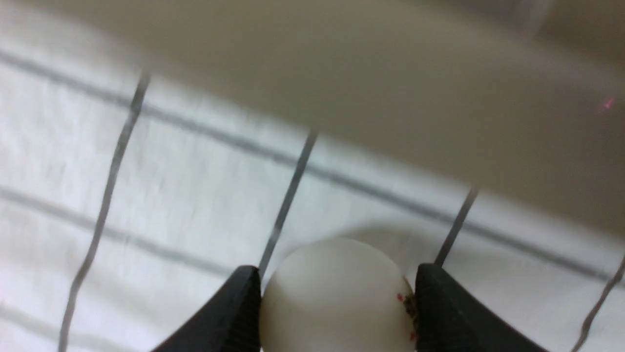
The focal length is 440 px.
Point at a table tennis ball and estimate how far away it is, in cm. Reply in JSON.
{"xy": [333, 311], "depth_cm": 9.1}
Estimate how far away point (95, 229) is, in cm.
12.8
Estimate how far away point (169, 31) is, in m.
0.118
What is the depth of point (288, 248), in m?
0.129
